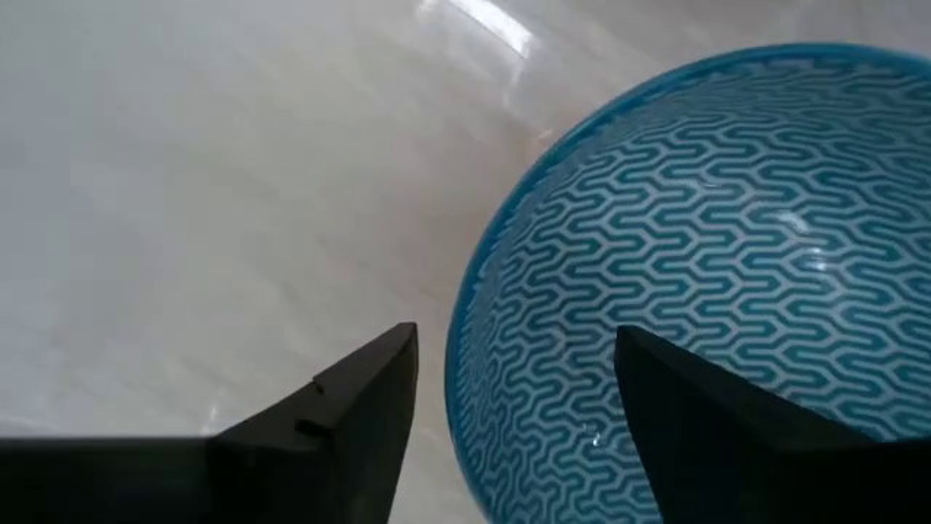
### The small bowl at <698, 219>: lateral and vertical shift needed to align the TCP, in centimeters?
right: 4.7; up: 2.5

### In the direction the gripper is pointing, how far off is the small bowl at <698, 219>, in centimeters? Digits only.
1.6

